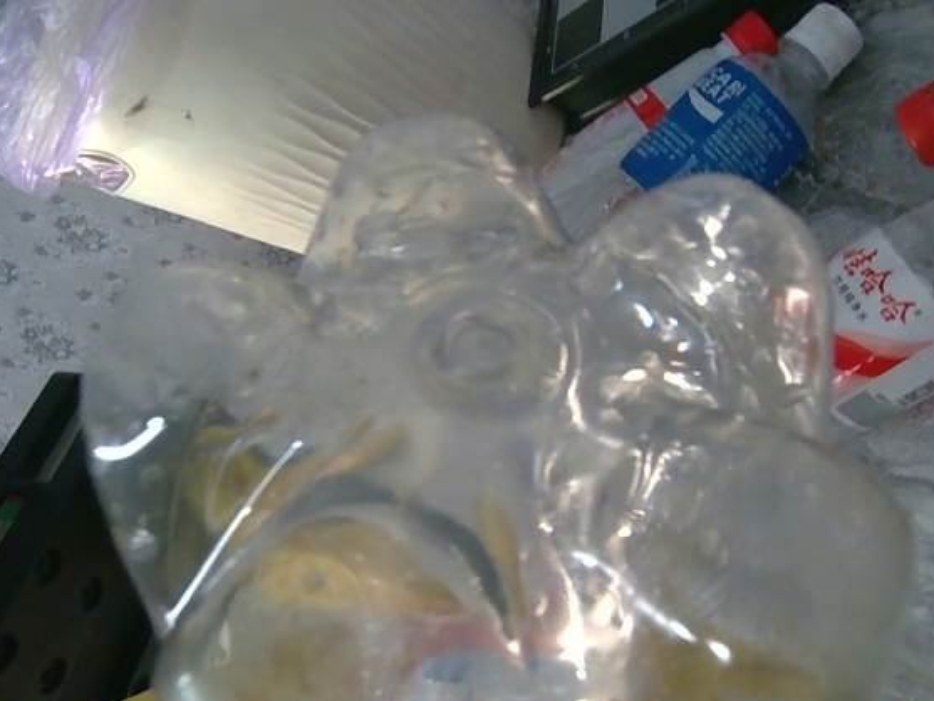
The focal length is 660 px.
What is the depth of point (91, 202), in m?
0.658
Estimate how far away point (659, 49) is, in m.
0.375
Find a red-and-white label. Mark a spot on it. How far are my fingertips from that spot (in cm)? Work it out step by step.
Where the fingertips would meet: pixel (485, 651), depth ≈ 9.3 cm
Red-and-white label: pixel (902, 347), depth ≈ 22.1 cm
Ahead = object depth - fingertip depth = 22.1 - 9.3 = 12.8 cm
Right of the fingertips ≈ 14.4 cm
Down from the fingertips ≈ -5.4 cm
Total distance = sqrt(ahead^2 + right^2 + down^2) = sqrt(12.8^2 + 14.4^2 + (-5.4)^2) = 20.0 cm
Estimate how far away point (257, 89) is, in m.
0.346
